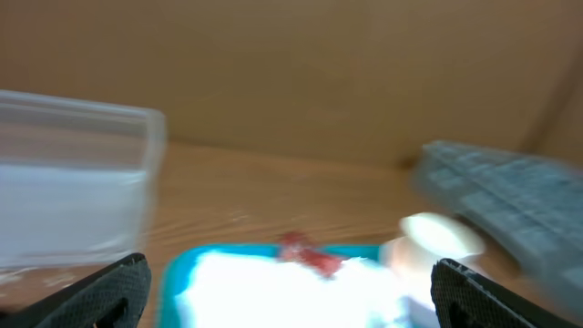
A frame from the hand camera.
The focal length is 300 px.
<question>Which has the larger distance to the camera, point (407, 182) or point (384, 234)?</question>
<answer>Point (407, 182)</answer>
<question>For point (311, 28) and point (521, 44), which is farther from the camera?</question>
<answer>Point (521, 44)</answer>
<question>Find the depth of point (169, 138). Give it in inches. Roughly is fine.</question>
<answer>23 inches</answer>
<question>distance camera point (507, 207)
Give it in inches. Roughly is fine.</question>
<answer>20 inches</answer>
